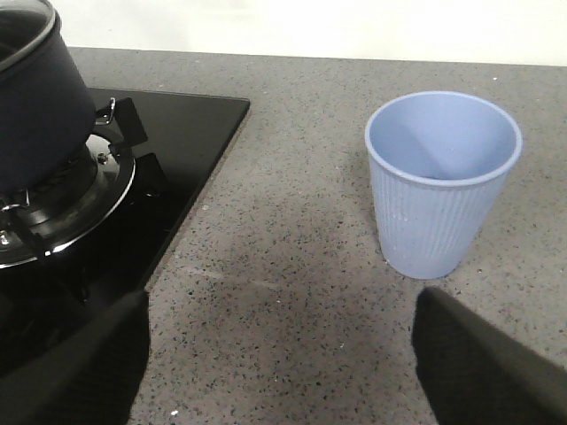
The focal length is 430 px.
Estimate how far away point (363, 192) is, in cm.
36.6
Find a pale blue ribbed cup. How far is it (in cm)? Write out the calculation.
Position in the image: (444, 148)
Edge pixels: (381, 250), (468, 94)
Size in pixels = √((468 - 381)² + (250 - 94)²) = 179 px
Real size ≈ 11.4 cm
Depth = focal length · real size / size in pixels = 430 · 11.4 / 179 = 27.4 cm
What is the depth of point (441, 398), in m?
0.098
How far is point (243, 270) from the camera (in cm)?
32.5
